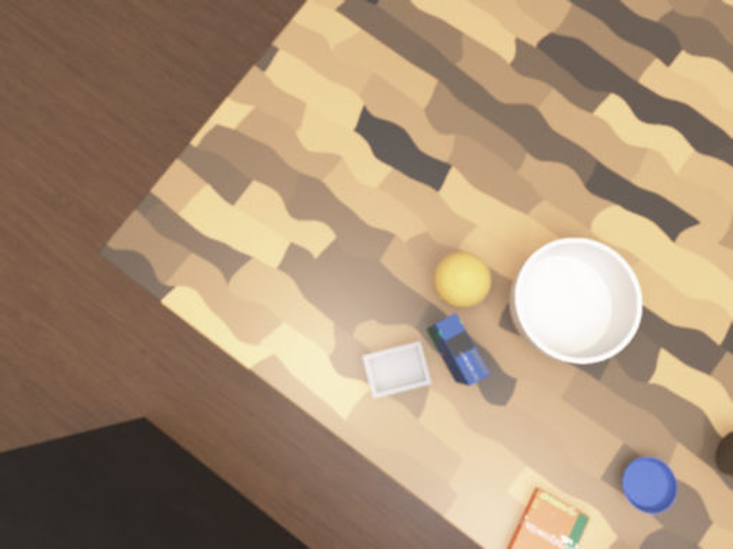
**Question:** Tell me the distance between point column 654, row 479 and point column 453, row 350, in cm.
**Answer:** 30.3 cm.

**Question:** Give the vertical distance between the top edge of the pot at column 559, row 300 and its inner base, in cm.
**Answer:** 5.3 cm.

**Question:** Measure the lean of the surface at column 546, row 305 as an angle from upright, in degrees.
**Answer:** 90°.

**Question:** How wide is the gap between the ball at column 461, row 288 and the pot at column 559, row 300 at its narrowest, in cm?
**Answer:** 2.6 cm.

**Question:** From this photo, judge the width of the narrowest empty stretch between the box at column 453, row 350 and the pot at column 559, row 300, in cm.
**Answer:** 6.6 cm.

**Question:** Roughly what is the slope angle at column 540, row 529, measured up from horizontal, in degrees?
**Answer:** 0°.

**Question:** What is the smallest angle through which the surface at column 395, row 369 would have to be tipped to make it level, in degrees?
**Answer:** 0°.

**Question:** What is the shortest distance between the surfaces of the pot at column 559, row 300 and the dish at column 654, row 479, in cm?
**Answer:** 12.9 cm.

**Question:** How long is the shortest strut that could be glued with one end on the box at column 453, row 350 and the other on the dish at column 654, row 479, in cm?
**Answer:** 20.4 cm.

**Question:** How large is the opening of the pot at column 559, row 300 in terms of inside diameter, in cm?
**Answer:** 13.4 cm.

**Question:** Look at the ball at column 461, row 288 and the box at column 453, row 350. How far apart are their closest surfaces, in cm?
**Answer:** 1.5 cm.

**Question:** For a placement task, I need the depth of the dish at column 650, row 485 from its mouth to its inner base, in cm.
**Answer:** 1.0 cm.

